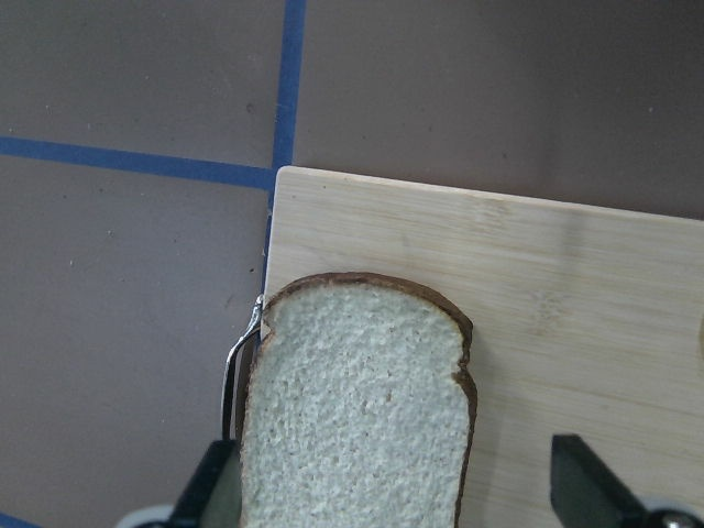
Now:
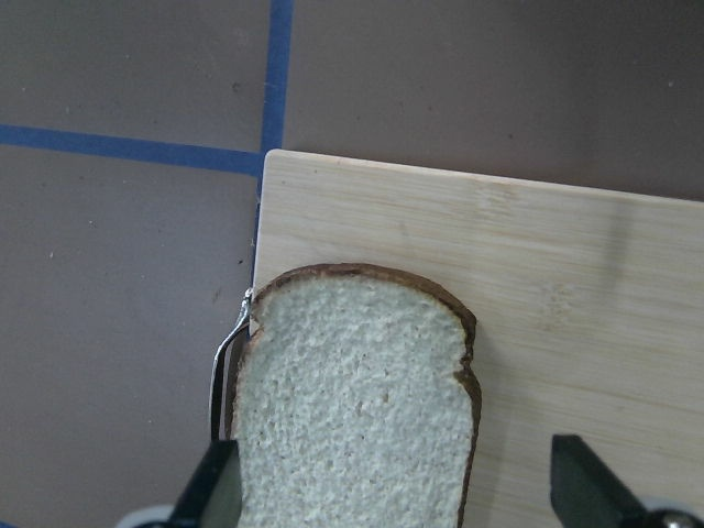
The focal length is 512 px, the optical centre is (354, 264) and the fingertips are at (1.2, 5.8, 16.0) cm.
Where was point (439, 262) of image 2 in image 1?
[438, 271]
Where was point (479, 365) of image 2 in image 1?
[475, 367]
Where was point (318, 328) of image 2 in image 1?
[326, 332]
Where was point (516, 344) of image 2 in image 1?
[509, 348]
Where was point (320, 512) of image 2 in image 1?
[326, 505]
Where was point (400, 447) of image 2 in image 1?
[402, 443]
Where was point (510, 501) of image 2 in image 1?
[503, 494]
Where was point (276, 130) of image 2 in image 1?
[287, 147]
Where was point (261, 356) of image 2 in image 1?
[272, 359]
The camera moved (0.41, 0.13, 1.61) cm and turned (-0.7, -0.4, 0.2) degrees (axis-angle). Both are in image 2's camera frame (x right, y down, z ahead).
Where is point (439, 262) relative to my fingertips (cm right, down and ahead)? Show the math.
Match in image 1: (438, 271)
Lens distortion: small
Without the rotation = (438, 271) rotated by (0.7, 0.4, -0.2) degrees = (442, 264)
Disparity in x = 442 - 439 = 3 px, too small to triangulate
Estimated depth ~ 20.1 cm
Right of the camera = (x - centre x) * depth / focal length = (439 - 354) * 20.1 / 512 = 3.3 cm
Down from the camera = (y - centre y) * depth / focal length = (262 - 264) * 20.1 / 512 = -0.1 cm
From the fingertips = (right, down, depth) - fingertips = (3.3, -0.1, 20.1) - (1.2, 5.8, 16.0) = (2.1, -5.9, 4.1) cm
Between the fingers? no
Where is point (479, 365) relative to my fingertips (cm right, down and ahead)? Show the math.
Match in image 1: (475, 367)
Lens distortion: small
Without the rotation = (475, 367) rotated by (0.7, 0.4, -0.2) degrees = (479, 360)
Disparity in y = 360 - 365 = -5 px, too small to triangulate
Estimated depth ~ 20.3 cm
Right of the camera = (x - centre x) * depth / focal length = (479 - 354) * 20.3 / 512 = 5.0 cm
Down from the camera = (y - centre y) * depth / focal length = (365 - 264) * 20.3 / 512 = 4.0 cm
From the fingertips = (right, down, depth) - fingertips = (5.0, 4.0, 20.3) - (1.2, 5.8, 16.0) = (3.8, -1.8, 4.3) cm
Between the fingers? no
